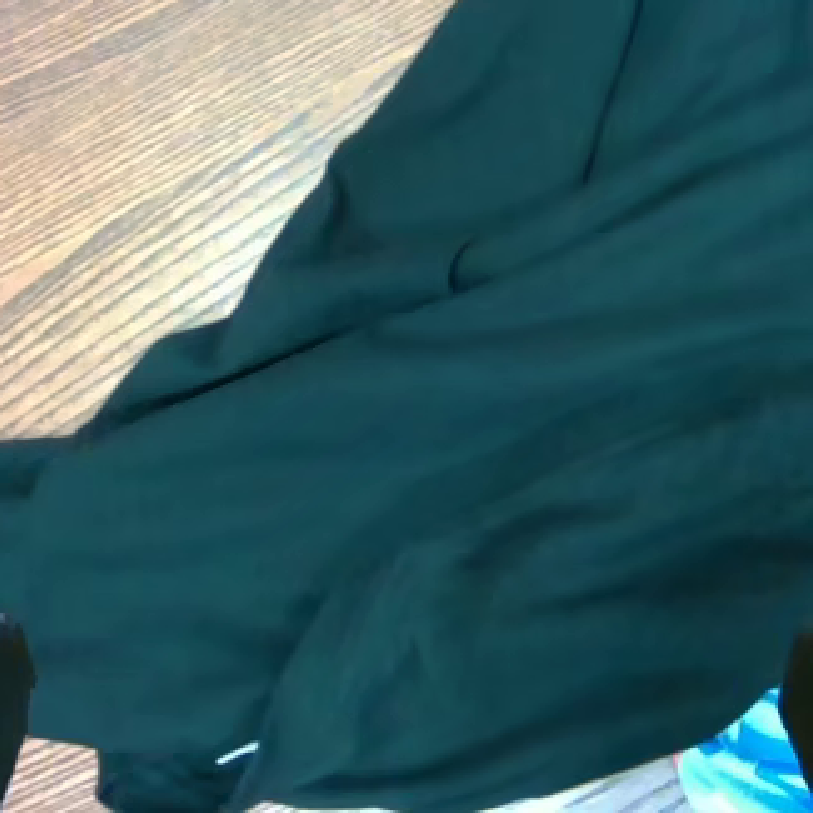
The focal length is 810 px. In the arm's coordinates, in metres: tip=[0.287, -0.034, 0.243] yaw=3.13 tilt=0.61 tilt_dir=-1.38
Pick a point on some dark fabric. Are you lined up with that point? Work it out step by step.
Dark fabric: at (439, 536)
Spot straight below the gripper: (489, 542)
Error right in the image ≈ -0.022 m
Error up in the image ≈ 0.002 m
Image right, in the arm's axes = (cos(yaw), sin(yaw)) = (cos(3.13), sin(3.13)) = (-1.000, 0.012)
Image up, in the arm's axes = (-sin(yaw), cos(yaw)) = (-0.012, -1.000)
Move = error right × image right + error up × image up = -0.022 × (-1.000, 0.012) + 0.002 × (-0.012, -1.000) = (0.022, -0.002) m
Goal = tip + move = (0.287, -0.034) + (0.022, -0.002) = (0.309, -0.036) m
Length of the move = √(0.022² + (-0.002)²) = 0.022 m
Lined up (within 0.02 m)? 0.022 ≥ 0.02, so no
